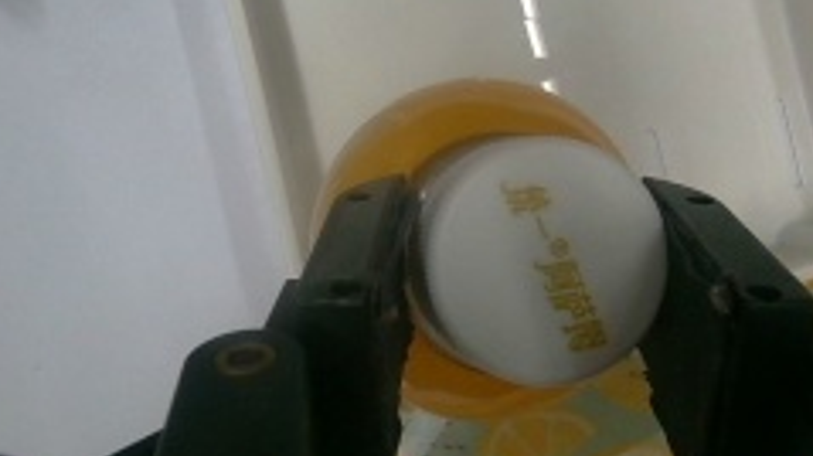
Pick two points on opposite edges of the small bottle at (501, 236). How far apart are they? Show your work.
Real span ~ 3.1 cm
Endpoints: (410, 281), (630, 173)
Span in the image = sqrt((630 - 410)**2 + (281 - 173)**2) = 245 px
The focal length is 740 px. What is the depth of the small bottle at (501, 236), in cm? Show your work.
Depth = focal length * real span / span in the image = 740 * 3.1 / 245 = 9.4 cm
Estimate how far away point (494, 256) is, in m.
0.092
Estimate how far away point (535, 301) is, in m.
0.091
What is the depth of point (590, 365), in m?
0.091
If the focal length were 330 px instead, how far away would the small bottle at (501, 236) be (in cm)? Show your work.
Depth = focal length * real span / span in the image = 330 * 3.1 / 245 = 4.2 cm
